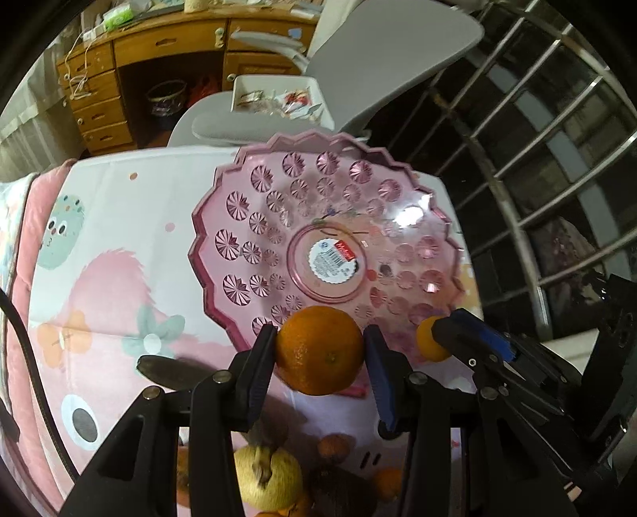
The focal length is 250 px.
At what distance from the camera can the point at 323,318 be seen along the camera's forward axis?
0.11 m

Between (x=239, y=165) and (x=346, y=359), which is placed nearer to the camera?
(x=346, y=359)

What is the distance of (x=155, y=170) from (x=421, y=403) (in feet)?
1.20

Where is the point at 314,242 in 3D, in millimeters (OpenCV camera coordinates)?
(-3, -32, 283)

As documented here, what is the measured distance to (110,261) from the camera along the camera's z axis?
20.8 cm

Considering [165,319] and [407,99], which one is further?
[407,99]

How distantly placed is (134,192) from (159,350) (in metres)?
0.20

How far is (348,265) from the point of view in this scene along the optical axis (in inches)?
11.04

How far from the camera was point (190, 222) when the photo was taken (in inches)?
9.91

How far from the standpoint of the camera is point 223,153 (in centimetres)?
29.6

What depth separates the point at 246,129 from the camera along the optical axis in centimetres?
29.0

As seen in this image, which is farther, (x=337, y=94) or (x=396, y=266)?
(x=337, y=94)

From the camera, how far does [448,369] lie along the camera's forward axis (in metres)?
0.27

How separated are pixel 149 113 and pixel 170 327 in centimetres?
138.0

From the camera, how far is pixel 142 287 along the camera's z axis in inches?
8.38

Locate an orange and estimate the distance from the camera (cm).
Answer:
[319,350], 9.9 cm

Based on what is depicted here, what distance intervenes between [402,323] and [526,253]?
1.084ft

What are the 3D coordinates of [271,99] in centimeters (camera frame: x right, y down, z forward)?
(-13.7, -51.1, 59.7)
